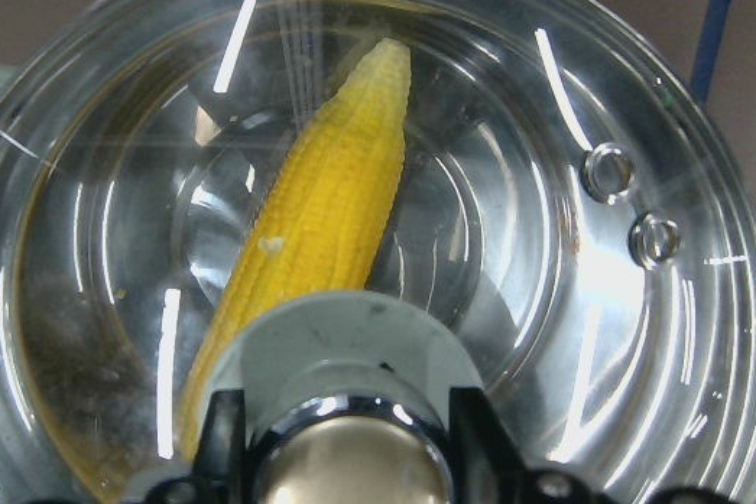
What's the remaining forward stroke to the lid?
Answer:
9.6 cm.
What's the remaining forward stroke to the corn?
Answer:
8.1 cm.
Horizontal alignment with the lid requires moving which way, left or right?
Answer:
Right.
what sideways move puts the gripper in line with the corn?
Answer:
Left: 0.6 cm.
